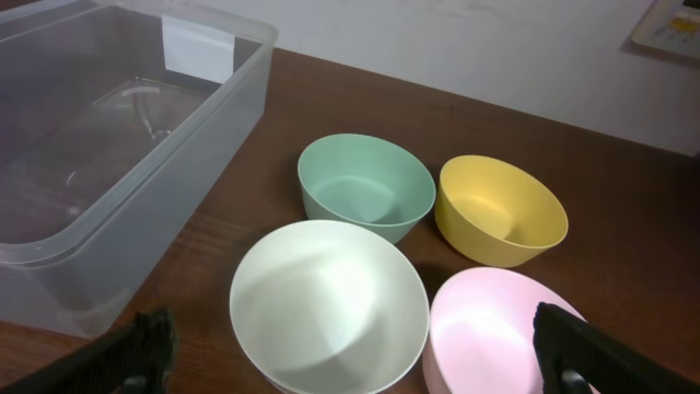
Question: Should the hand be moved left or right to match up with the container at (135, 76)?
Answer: Left.

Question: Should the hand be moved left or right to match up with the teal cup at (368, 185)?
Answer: Right.

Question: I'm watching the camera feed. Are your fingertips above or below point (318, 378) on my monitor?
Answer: In the image, the fingertips are above point (318, 378).

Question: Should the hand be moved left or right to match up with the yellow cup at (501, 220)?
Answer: Right.

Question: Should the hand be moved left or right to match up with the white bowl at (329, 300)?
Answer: Left.

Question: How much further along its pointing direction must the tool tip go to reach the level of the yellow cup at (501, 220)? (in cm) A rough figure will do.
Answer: 26 centimeters.

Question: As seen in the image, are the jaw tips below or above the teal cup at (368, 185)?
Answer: In the image, the jaw tips are below the teal cup at (368, 185).

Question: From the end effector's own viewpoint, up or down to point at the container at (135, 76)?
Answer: Up.

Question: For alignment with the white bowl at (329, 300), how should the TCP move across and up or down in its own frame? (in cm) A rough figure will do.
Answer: Left by 1 centimeter / down by 11 centimeters.

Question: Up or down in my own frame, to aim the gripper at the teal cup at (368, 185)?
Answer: Go down.

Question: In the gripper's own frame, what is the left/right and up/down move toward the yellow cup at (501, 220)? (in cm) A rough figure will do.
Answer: Right by 16 centimeters / down by 11 centimeters.

